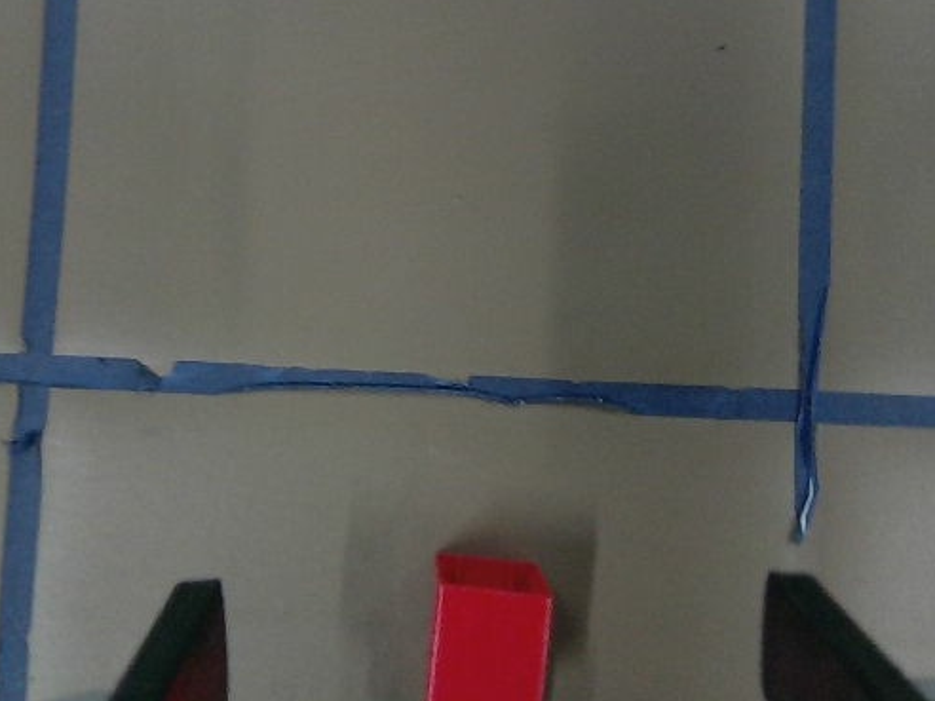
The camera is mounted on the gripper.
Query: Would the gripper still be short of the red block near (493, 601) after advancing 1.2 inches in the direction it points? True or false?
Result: true
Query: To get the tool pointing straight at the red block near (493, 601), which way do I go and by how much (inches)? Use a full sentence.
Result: The end effector points straight at the red block near (493, 601) after shifting 0.3 inches right and 1.4 inches down.
